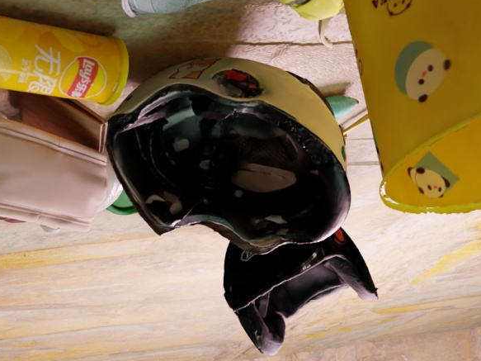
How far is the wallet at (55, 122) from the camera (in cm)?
83.9
